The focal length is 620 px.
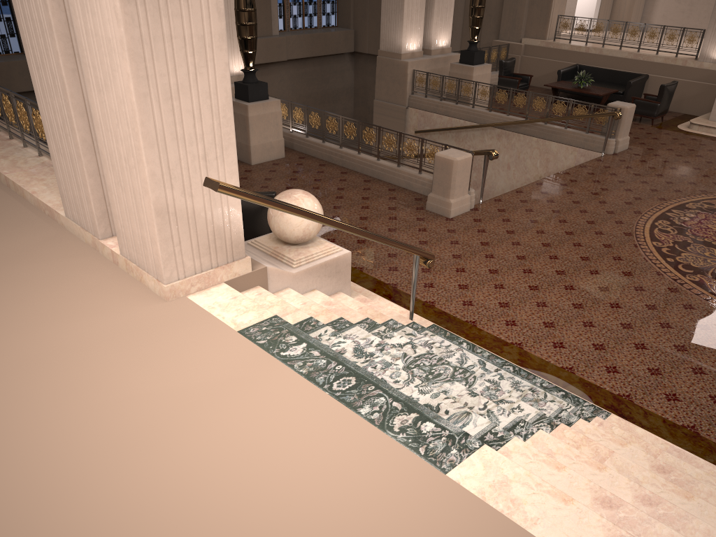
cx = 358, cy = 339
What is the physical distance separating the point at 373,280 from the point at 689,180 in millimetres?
6472

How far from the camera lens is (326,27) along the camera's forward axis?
20.9 meters

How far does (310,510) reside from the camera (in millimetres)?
2855

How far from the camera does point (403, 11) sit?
13.4 metres

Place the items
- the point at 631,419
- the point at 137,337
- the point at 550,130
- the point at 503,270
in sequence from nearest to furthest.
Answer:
the point at 137,337 < the point at 631,419 < the point at 503,270 < the point at 550,130

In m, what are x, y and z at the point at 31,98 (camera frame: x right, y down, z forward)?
(-8.12, -6.00, 15.33)

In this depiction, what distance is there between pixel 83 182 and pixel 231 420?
8.71ft

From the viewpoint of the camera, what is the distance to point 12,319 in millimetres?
4208

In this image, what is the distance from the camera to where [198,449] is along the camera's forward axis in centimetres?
318

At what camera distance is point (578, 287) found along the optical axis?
270 inches

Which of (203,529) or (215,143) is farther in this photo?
(215,143)

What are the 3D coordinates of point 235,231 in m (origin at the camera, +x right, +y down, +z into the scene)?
(-0.92, -0.82, 4.65)

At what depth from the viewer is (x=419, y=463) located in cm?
313

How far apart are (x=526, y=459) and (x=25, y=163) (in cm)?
615

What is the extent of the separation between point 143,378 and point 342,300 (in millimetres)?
2305

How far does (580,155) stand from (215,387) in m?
10.2

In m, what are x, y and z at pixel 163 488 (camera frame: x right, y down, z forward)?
(-0.93, 0.71, 2.95)

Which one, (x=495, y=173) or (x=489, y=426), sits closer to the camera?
(x=489, y=426)

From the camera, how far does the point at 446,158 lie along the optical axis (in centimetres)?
821

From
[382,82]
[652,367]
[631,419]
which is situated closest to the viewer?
[631,419]

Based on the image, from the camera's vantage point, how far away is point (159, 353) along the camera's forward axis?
390cm

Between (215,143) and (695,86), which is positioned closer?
(215,143)

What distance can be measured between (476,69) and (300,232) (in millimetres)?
9951
